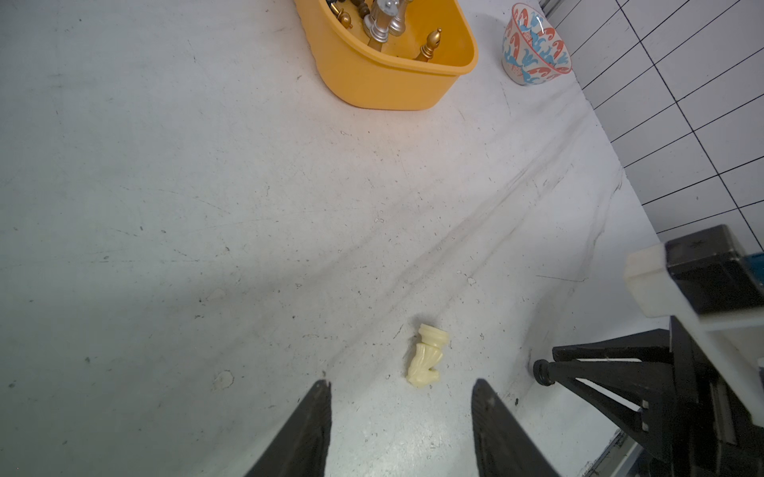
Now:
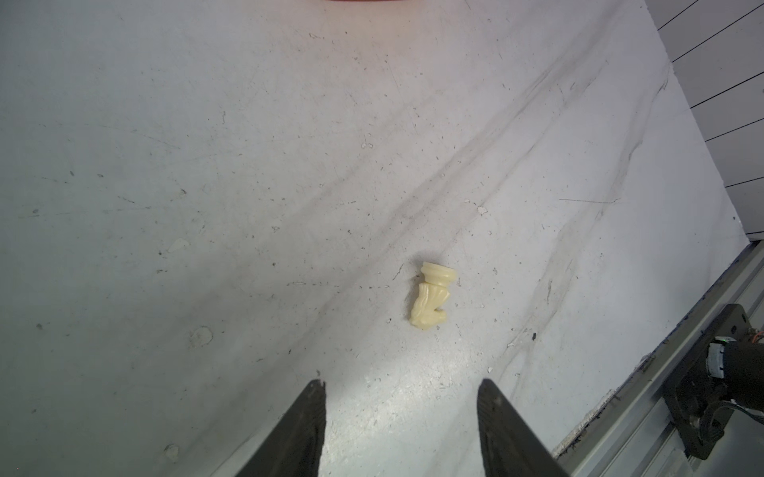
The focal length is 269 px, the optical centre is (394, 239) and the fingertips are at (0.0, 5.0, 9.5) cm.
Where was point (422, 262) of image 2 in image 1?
[420, 324]
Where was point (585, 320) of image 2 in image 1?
[562, 389]
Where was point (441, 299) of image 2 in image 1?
[435, 359]
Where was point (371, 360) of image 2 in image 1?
[370, 414]
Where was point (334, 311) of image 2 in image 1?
[340, 364]
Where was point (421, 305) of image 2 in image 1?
[417, 364]
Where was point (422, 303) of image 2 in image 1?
[418, 362]
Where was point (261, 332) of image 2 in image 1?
[276, 379]
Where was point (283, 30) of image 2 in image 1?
[321, 127]
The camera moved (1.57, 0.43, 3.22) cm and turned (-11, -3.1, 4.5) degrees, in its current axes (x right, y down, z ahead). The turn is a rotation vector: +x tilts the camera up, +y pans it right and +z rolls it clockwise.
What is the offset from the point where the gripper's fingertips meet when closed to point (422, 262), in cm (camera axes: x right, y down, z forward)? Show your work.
Match in image 1: (420, 324)
Lens distortion: small
Corrected for the turn = (420, 324) rotated by (11, 3.1, -4.5) degrees = (438, 268)
Parallax in x = 438 - 422 = 16 px
Pixels from centre = 438 - 394 = 44 px
Depth = (focal length * move right - pixels from centre * move ahead) / parallax = (269 * 1.57 - 44 * 3.22) / 16 = (422.33 - 141.68) / 16 = 280.65 / 16 = 17.5 cm
Right of the camera = (x - centre x) * depth / focal length = (422 - 394) * 17.5 / 269 = 1.8 cm
Down from the camera = (y - centre y) * depth / focal length = (262 - 239) * 17.5 / 269 = 1.5 cm
Offset = (right, down, depth) - fingertips = (1.8, 1.5, 17.5) - (0.0, 5.0, 9.5) = (1.8, -3.5, 8.0) cm
Is that point where the fingertips would close? no
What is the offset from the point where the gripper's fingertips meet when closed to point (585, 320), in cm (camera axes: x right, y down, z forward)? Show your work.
Match in image 1: (562, 389)
Lens distortion: small
Corrected for the turn = (562, 389) rotated by (11, 3.1, -4.5) degrees = (578, 318)
Parallax in x = 578 - 585 = -7 px, too small to triangulate
Depth ~ 24.3 cm
Right of the camera ~ 17.2 cm
Down from the camera ~ 6.9 cm
Offset = (right, down, depth) - fingertips = (17.2, 6.9, 24.3) - (0.0, 5.0, 9.5) = (17.2, 1.9, 14.8) cm
Is that point where the fingertips would close? no
